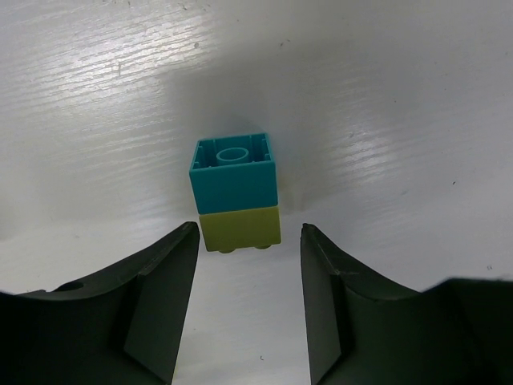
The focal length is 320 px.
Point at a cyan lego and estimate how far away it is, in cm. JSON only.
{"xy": [232, 172], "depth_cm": 11.5}
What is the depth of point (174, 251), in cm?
11.1
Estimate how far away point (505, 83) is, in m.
0.135
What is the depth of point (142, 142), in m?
0.140
